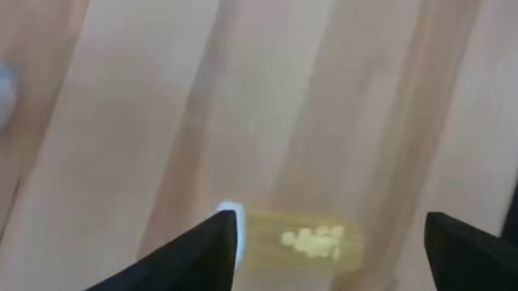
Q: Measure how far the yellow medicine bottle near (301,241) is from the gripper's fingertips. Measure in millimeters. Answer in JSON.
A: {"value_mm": 69}
